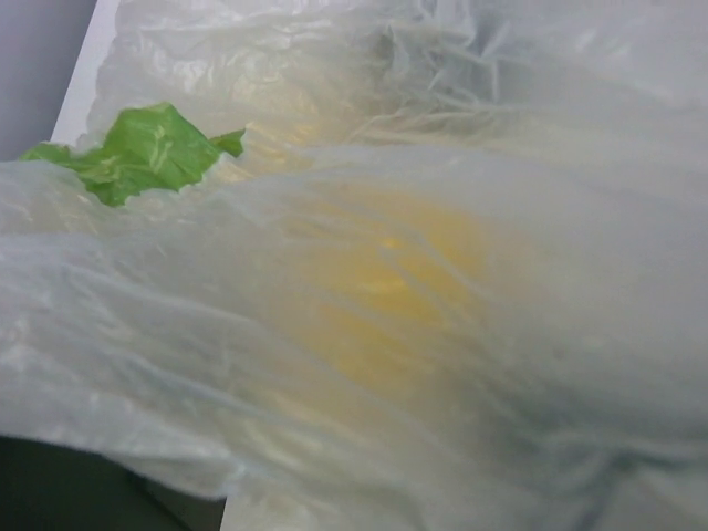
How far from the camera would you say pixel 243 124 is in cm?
29.4

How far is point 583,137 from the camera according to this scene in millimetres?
196

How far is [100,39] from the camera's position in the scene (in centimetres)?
40.7

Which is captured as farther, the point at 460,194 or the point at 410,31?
the point at 410,31

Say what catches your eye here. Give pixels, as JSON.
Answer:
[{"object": "yellow fruit", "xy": [404, 277]}]

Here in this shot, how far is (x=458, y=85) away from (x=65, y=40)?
1.361ft

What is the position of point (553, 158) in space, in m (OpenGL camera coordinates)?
(0.084, 0.045, -0.200)

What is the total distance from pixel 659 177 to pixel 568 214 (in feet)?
0.115

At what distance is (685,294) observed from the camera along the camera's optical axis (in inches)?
6.65

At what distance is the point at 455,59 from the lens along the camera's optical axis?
0.225 m

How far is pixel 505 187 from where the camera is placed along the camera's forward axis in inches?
7.89

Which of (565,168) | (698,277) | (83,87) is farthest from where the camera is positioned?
(83,87)

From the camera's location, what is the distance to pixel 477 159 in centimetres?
20.8

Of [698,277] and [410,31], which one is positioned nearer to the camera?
[698,277]

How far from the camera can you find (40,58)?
0.448 m

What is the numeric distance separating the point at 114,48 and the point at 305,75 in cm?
20.6

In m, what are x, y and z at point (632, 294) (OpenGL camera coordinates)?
(0.103, -0.011, -0.175)

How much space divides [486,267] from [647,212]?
0.207ft
